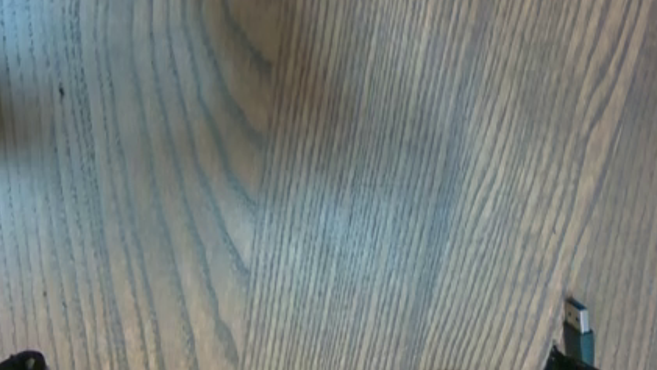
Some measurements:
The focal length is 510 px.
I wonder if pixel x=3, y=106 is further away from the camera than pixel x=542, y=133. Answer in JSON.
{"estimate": false}
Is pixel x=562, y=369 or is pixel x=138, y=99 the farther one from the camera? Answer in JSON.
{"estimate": "pixel x=138, y=99"}
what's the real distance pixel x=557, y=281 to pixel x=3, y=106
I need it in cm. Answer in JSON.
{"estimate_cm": 26.9}
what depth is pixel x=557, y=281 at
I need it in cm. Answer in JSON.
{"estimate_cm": 25.9}
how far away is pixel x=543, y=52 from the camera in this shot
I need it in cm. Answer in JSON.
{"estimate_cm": 23.1}
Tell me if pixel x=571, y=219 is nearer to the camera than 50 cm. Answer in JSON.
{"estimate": true}
